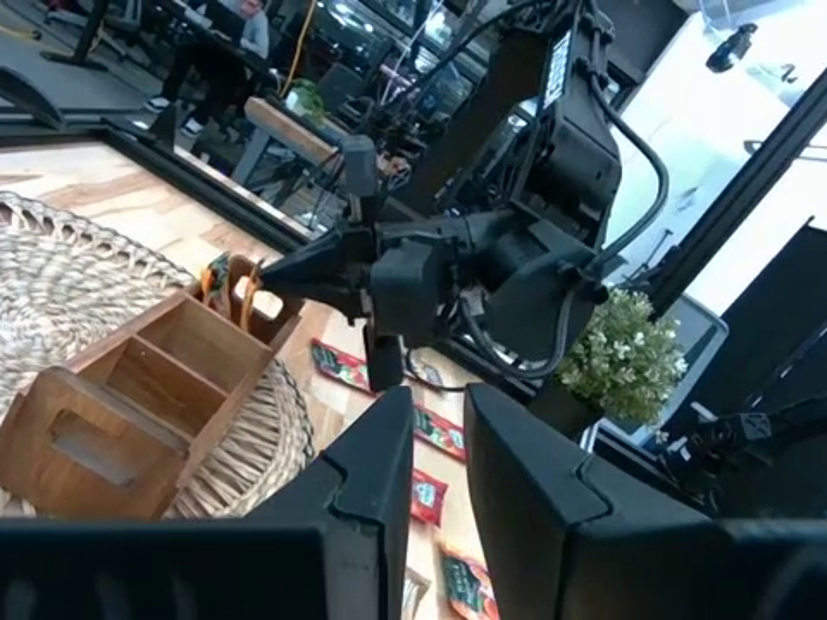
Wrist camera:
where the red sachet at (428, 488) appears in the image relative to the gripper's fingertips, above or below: below
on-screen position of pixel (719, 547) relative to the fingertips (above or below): below
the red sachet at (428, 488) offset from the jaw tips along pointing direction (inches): 11.2
